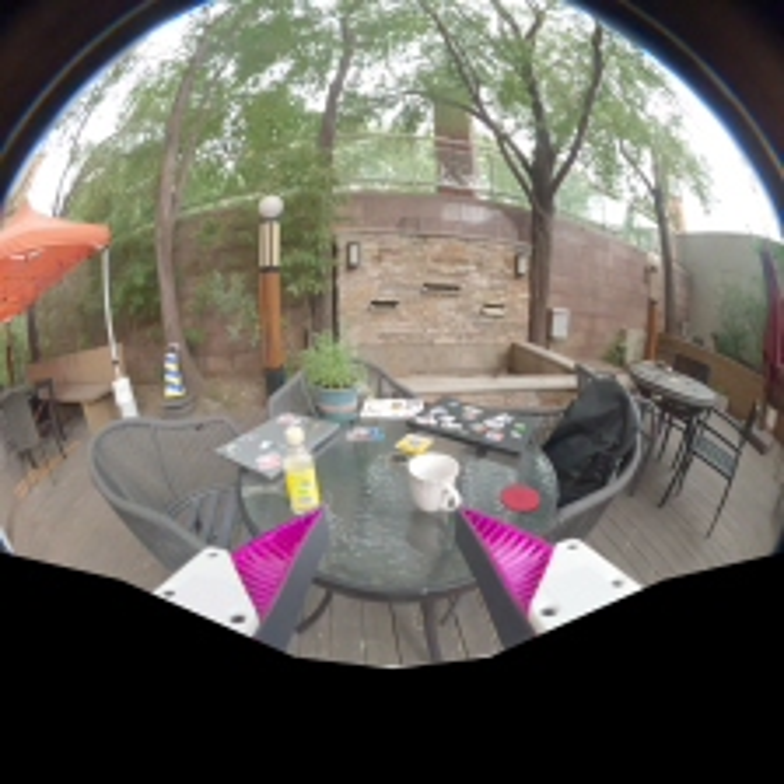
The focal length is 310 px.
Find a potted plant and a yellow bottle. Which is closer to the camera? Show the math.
Potted plant: pixel (334, 369), depth ~ 90.4 cm
Yellow bottle: pixel (299, 463), depth ~ 58.0 cm
Comparison: 58.0 < 90.4
Closer: yellow bottle
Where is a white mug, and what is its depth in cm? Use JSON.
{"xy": [425, 495], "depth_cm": 61.5}
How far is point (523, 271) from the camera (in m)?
3.692
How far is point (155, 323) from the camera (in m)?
2.732
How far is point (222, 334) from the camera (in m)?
2.911
